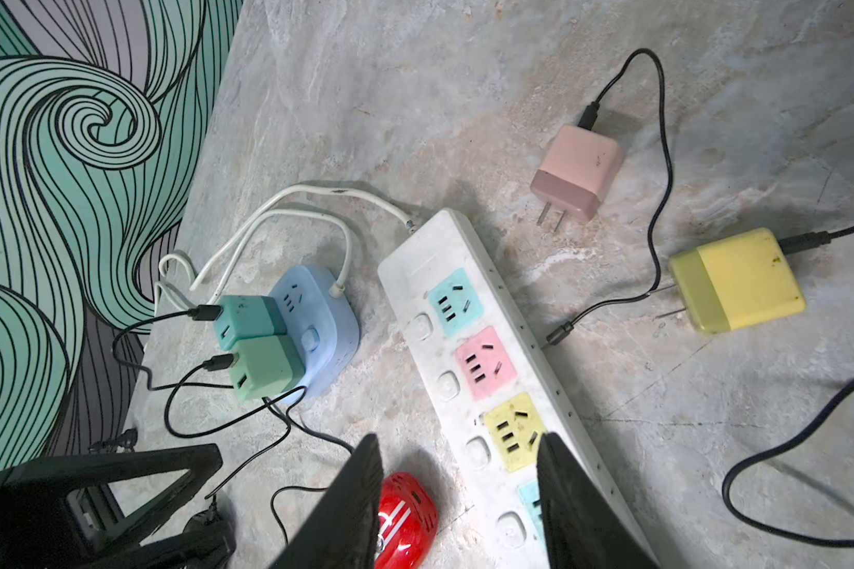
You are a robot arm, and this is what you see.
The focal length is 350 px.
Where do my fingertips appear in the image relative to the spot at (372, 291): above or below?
The fingertips appear below the spot at (372, 291) in the image.
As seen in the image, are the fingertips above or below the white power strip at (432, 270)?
In the image, the fingertips are below the white power strip at (432, 270).
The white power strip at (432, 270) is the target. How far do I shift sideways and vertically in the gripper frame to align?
It's 1.6 centimeters to the left and 3.2 centimeters down.
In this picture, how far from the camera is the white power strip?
Roughly 24.9 centimeters from the viewpoint.
